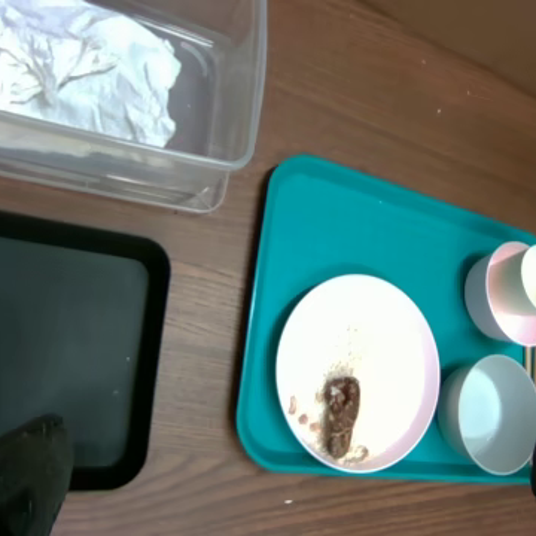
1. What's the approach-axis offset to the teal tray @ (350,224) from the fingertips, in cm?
Approx. 41.7 centimetres
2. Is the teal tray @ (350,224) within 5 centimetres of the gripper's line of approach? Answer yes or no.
No
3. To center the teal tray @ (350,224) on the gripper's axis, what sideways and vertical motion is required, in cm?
Right: 4.9 centimetres, down: 11.3 centimetres
